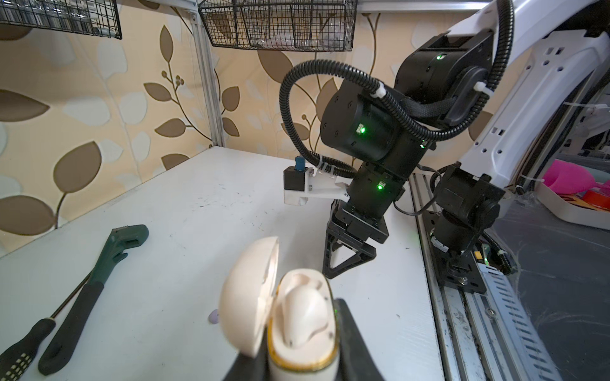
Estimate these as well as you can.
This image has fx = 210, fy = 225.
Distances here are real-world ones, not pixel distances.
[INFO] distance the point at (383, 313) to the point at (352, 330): 290 mm
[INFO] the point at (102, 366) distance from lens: 247 mm
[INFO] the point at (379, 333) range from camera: 288 mm
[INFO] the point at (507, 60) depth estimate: 189 mm
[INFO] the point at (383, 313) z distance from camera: 311 mm
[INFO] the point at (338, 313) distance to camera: 76 mm
